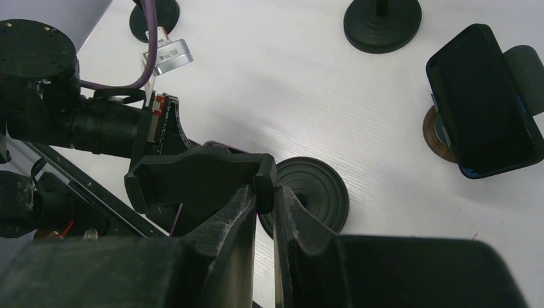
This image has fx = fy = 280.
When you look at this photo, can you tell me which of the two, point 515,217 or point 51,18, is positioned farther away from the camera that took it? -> point 51,18
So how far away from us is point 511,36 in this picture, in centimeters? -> 37.0 centimeters
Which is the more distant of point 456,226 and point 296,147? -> point 296,147
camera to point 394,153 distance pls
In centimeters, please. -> 37.6 centimeters
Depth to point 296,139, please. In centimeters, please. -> 41.9 centimeters
